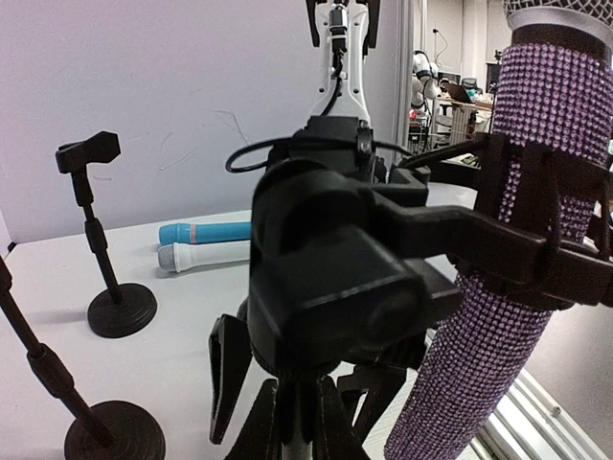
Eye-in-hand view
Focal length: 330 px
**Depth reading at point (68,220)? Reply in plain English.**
Looks like 65 centimeters.

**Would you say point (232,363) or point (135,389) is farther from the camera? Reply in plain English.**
My answer is point (135,389).

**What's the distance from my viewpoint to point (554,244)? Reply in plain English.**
Its depth is about 7 centimeters.

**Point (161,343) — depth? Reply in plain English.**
38 centimeters, roughly.

